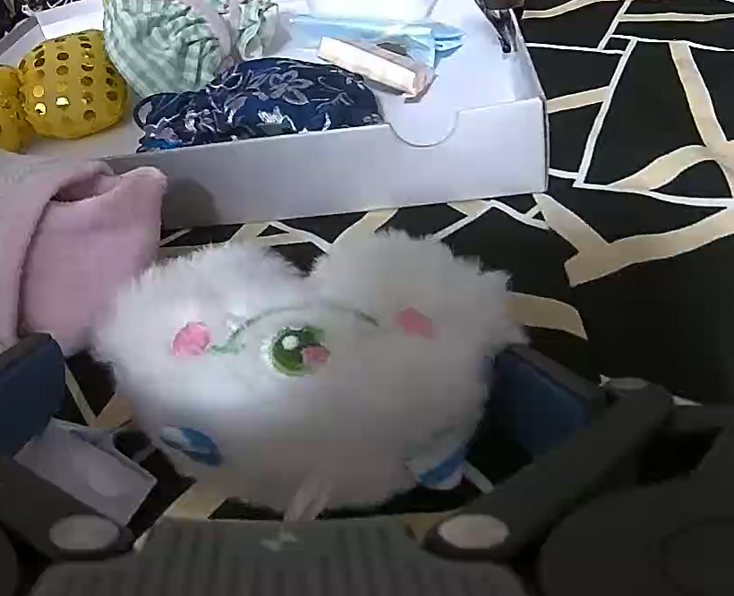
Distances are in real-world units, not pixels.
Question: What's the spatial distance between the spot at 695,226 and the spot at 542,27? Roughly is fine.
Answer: Roughly 16 centimeters.

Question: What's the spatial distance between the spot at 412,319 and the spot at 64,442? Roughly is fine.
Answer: Roughly 8 centimeters.

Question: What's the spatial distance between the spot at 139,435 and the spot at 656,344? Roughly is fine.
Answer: Roughly 14 centimeters.

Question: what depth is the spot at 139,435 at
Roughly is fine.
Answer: Roughly 17 centimeters.

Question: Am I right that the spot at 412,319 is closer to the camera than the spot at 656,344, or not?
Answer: Yes.

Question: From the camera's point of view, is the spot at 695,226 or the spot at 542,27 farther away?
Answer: The spot at 542,27.

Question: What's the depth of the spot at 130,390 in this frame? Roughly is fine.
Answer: Roughly 14 centimeters.

